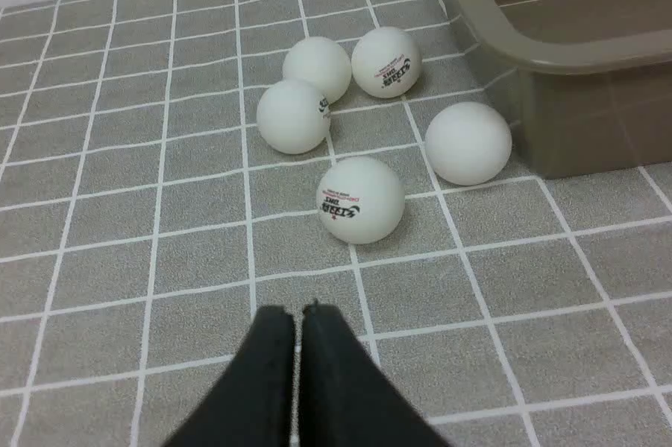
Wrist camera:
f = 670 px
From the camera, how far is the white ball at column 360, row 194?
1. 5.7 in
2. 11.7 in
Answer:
2
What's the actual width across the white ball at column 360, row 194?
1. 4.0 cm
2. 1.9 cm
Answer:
1
